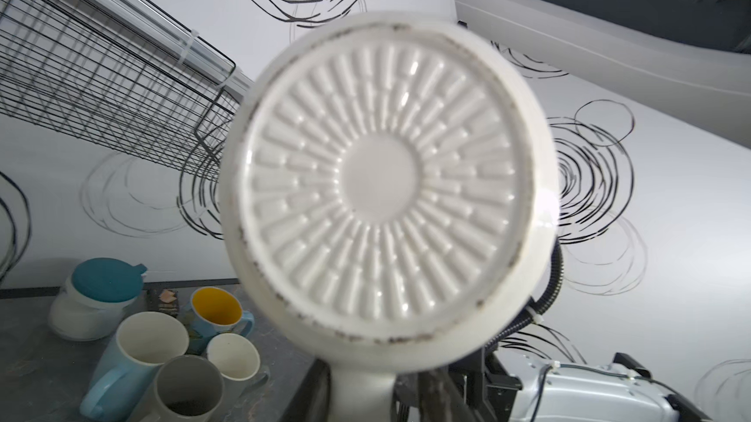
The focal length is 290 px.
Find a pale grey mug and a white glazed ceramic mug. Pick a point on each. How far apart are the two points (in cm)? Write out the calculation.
Pale grey mug: at (167, 413), depth ~ 30.8 cm
White glazed ceramic mug: at (390, 193), depth ~ 7.1 cm
Gap in the image plane ~ 31.4 cm
Depth gap = 30.8 - 7.1 = 23.7 cm
Total distance = sqrt(gap in the image plane**2 + depth gap**2) = sqrt(31.4**2 + 23.7**2) = 39.3 cm
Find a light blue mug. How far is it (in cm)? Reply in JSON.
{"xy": [150, 339], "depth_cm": 38.1}
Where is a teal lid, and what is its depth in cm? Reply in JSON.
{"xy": [107, 280], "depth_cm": 42.5}
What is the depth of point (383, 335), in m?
0.063
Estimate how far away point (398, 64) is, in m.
0.070
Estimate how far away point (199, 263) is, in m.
0.674
